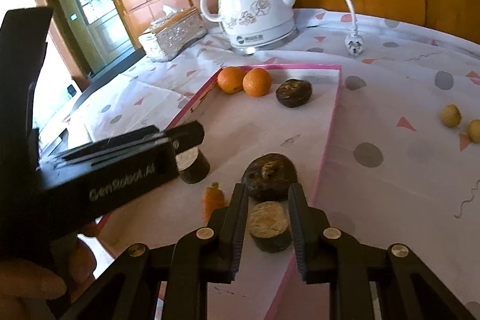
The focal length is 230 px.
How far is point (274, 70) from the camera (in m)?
0.31
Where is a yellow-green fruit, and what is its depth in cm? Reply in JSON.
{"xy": [449, 113], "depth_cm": 19.5}
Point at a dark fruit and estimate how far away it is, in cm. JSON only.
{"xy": [294, 92], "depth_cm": 26.2}
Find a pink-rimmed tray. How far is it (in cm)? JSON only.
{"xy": [245, 127], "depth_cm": 27.1}
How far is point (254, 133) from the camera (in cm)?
25.8
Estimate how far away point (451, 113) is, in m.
0.19
